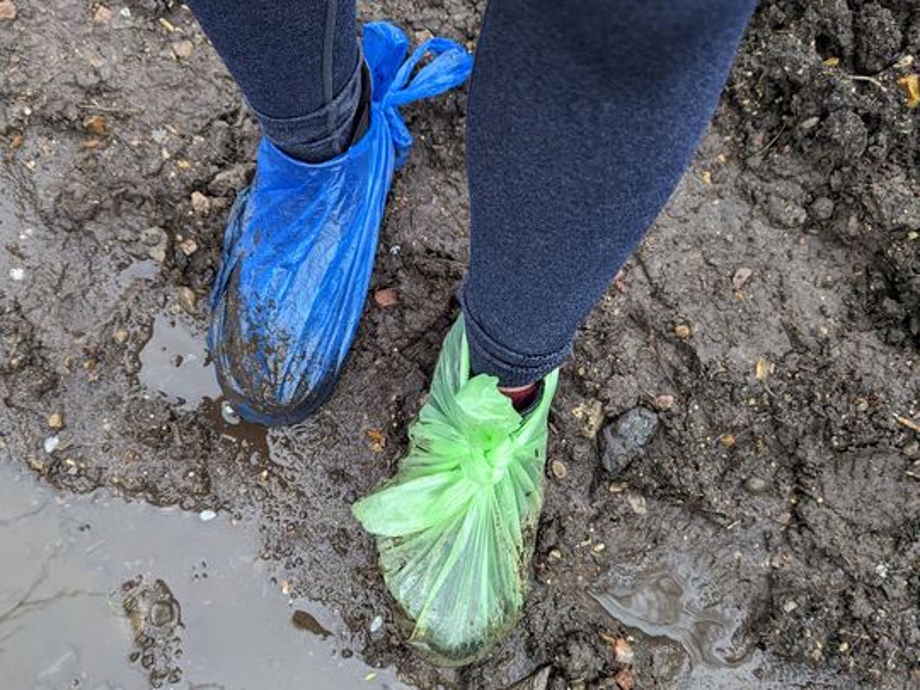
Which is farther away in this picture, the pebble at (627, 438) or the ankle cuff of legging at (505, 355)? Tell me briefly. the pebble
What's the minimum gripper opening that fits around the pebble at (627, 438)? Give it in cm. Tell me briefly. 3.4 centimetres or so.
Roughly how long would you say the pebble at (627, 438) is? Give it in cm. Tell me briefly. 5.5 centimetres or so.
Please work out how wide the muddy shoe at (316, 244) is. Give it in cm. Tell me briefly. Probably around 11.1 centimetres.
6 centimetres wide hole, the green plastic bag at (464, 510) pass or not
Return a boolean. false
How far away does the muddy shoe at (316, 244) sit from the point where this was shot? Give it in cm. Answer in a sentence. The muddy shoe at (316, 244) sits about 92.4 centimetres away.
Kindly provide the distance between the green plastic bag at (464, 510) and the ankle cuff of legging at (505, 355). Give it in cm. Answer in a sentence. It's about 18.6 centimetres.
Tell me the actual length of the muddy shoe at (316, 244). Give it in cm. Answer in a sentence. That's around 30.0 centimetres.
